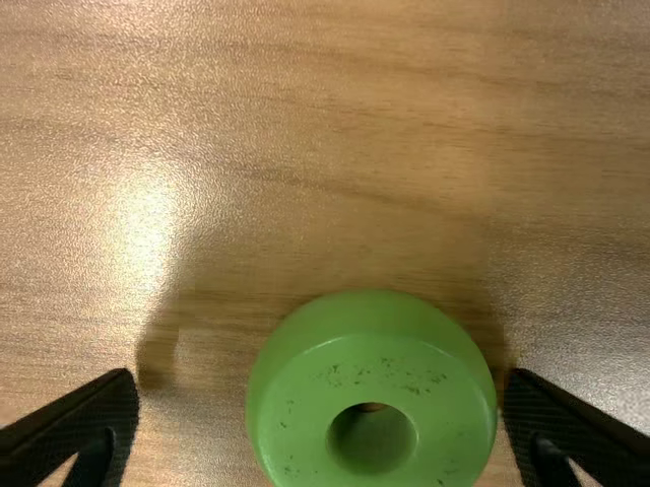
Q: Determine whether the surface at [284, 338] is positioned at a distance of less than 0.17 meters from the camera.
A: Yes
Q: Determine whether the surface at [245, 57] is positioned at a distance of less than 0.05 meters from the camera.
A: No
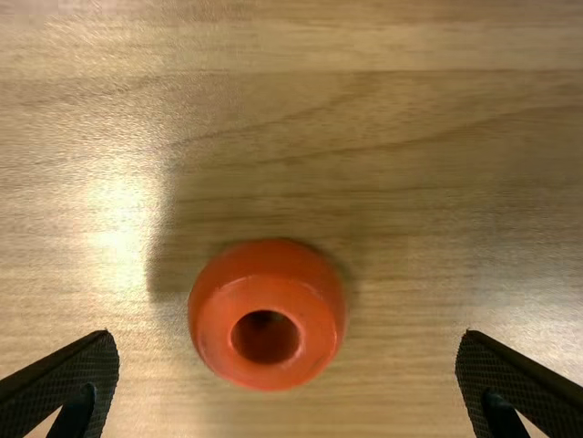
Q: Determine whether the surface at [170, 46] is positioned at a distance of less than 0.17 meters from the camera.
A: Yes
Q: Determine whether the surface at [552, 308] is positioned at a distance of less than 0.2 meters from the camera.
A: Yes
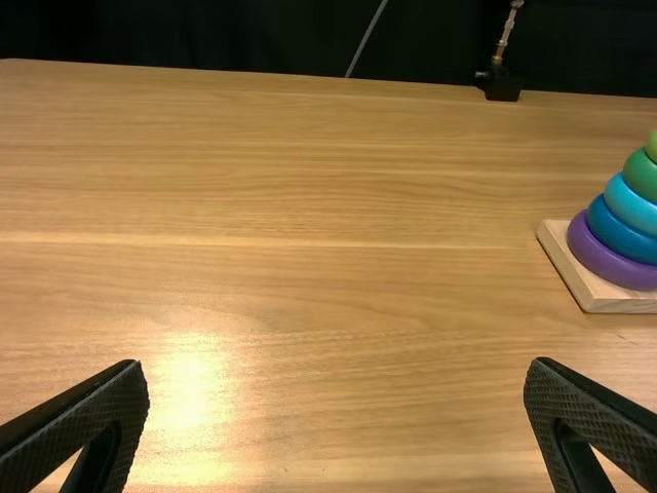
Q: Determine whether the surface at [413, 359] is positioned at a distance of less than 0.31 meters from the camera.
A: Yes
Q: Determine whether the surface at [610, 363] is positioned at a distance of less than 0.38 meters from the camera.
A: Yes
